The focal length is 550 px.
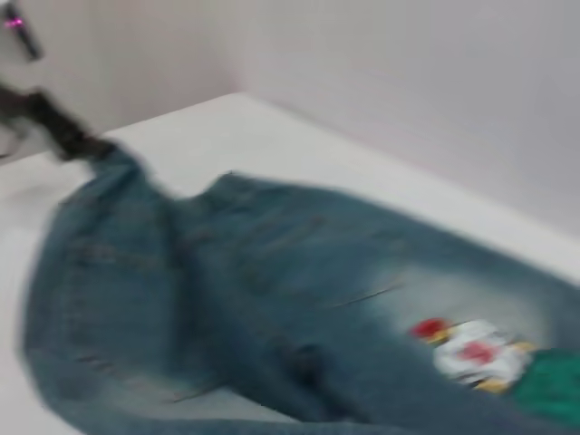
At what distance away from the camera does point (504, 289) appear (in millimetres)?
454

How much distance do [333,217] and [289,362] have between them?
0.20m

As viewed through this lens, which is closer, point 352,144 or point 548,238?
point 548,238

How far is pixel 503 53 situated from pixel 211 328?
34.6 cm

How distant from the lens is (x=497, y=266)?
0.48m

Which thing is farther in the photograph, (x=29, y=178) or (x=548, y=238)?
(x=29, y=178)

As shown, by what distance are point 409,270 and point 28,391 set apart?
0.31 m

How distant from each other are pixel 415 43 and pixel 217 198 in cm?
26.7

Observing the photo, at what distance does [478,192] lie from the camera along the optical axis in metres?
0.58

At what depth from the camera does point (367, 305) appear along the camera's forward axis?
0.45 meters

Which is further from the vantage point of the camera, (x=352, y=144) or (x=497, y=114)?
(x=352, y=144)

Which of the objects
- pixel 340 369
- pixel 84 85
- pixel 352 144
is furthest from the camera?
pixel 84 85

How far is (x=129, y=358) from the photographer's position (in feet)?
1.36

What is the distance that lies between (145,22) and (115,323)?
79.6 cm

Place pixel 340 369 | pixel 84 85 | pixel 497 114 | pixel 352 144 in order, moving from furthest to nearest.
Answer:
pixel 84 85 > pixel 352 144 > pixel 497 114 > pixel 340 369

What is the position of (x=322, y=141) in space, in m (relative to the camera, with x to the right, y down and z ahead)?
(0.035, -0.103, 0.734)

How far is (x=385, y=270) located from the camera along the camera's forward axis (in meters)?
0.48

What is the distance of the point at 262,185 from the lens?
0.61 meters

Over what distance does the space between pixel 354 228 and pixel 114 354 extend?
0.25 meters

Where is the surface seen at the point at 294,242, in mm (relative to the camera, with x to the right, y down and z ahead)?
(-2, 23, 525)

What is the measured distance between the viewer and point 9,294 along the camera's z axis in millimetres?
509

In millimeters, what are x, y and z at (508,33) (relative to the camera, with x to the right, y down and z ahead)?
(183, -159, 477)

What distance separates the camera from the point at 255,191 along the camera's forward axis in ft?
1.98
